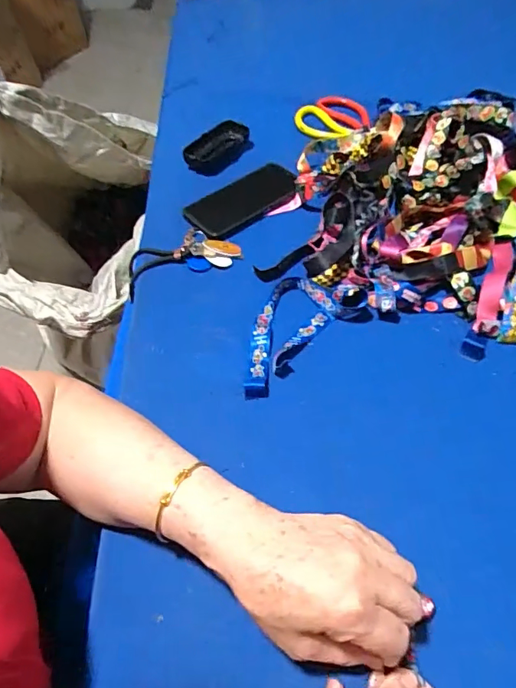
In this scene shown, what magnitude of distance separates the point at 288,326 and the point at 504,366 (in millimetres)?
218

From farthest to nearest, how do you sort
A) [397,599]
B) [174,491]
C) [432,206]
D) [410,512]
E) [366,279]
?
[432,206] > [366,279] > [410,512] > [174,491] > [397,599]

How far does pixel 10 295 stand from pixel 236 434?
59.3cm

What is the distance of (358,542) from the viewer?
31.8cm

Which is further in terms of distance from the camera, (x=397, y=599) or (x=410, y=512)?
(x=410, y=512)

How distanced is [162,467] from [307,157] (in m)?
0.507

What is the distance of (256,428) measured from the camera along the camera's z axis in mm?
488

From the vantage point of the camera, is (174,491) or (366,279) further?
(366,279)

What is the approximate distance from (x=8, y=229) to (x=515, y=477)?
106.9 cm

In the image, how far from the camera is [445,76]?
1386 millimetres

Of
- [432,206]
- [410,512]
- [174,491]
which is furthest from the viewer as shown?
[432,206]

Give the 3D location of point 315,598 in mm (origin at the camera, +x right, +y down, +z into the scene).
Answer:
(34, 154, 289)

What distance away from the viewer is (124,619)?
0.358 m

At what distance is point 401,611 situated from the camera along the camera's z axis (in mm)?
303

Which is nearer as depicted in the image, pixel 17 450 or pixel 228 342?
pixel 17 450

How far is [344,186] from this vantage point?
638 mm

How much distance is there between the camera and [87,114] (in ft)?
2.927

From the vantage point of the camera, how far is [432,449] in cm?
46.6

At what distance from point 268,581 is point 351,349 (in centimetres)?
27.1

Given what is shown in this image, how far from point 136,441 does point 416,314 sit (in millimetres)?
330

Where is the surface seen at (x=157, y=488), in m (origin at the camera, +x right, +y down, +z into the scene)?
(-0.076, 0.107, 0.349)

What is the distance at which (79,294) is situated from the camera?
101.9 centimetres

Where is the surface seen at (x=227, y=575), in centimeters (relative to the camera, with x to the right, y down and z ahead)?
(-2.1, 15.2, 31.0)
